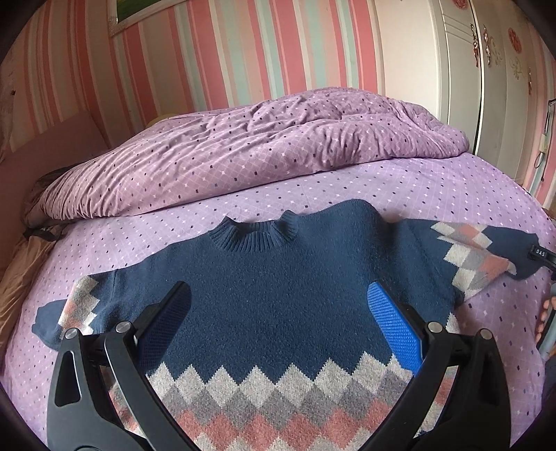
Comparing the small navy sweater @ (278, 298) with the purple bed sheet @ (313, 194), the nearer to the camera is the small navy sweater.
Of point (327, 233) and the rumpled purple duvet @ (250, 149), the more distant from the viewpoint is the rumpled purple duvet @ (250, 149).
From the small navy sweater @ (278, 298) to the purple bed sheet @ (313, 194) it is 28 centimeters.
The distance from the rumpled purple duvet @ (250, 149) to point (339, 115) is 36 centimeters.
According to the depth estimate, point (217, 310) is 28 centimeters from the camera.
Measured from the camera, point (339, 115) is 67 centimeters away.
